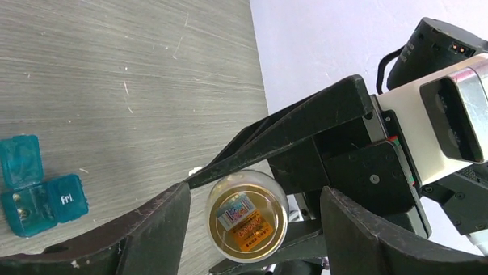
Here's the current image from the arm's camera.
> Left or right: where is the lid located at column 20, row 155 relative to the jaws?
Left
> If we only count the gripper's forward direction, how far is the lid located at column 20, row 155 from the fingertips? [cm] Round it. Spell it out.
Seven centimetres
